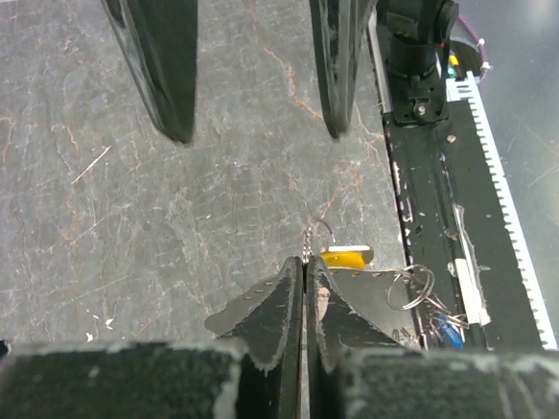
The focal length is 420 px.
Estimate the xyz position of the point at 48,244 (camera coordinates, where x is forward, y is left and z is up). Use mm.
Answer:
(522, 279, -42)

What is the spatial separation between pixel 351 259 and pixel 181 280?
0.192m

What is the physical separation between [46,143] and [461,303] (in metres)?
0.575

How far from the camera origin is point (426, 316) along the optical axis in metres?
0.414

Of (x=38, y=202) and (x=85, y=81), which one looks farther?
(x=85, y=81)

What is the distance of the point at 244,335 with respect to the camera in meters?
0.082

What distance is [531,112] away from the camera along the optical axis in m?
0.504

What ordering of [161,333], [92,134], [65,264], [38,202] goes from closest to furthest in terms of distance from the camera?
[161,333] < [65,264] < [38,202] < [92,134]

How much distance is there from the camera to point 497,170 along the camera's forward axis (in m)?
0.475

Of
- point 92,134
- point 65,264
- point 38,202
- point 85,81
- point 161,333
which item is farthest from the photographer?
point 85,81

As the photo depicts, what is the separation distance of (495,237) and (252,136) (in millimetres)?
321

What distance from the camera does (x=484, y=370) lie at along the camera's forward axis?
0.030 m

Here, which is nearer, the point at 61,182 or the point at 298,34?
the point at 61,182

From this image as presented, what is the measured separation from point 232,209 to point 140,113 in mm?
215

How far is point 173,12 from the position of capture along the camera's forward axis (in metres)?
0.112

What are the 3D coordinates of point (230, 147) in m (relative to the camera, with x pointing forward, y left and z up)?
(0.550, 0.063, 0.081)

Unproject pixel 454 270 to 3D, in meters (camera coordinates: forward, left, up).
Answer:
(0.430, -0.187, -0.066)

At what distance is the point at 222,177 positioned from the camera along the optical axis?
529 millimetres

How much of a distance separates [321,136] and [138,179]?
242 millimetres

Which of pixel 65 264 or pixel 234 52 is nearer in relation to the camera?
pixel 65 264

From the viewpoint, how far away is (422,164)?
1.621 feet

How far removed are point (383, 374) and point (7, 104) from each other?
29.89 inches

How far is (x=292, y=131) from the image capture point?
546 millimetres
